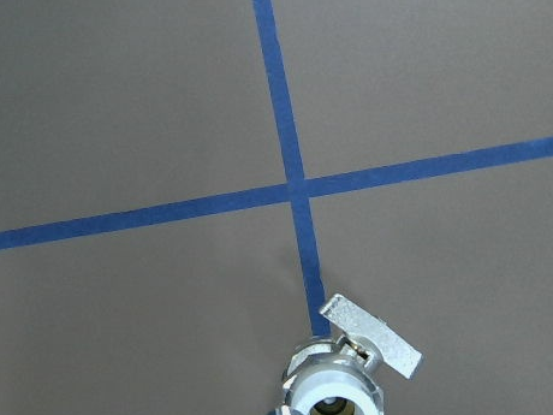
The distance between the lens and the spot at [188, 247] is 0.305 metres.
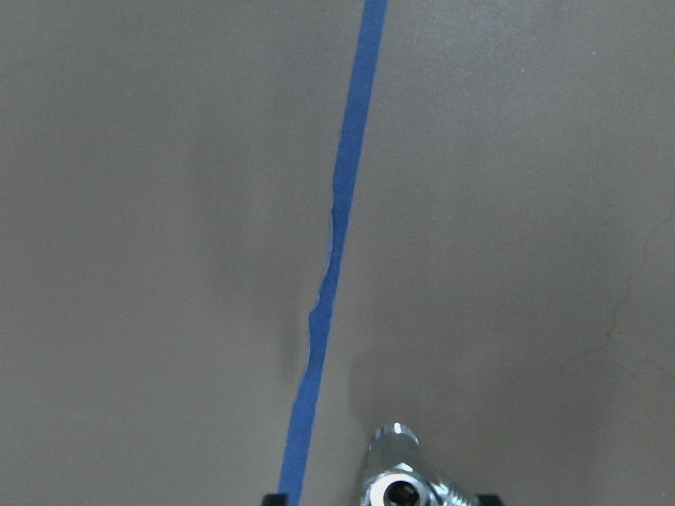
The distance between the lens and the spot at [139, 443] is 0.213 metres.
